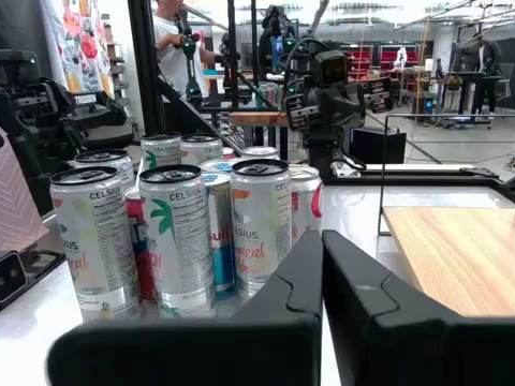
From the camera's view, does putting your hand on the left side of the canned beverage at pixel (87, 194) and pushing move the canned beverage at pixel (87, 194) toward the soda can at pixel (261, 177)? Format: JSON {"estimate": "yes"}
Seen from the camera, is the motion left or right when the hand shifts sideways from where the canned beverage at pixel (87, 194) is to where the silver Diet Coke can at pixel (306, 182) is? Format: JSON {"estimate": "right"}
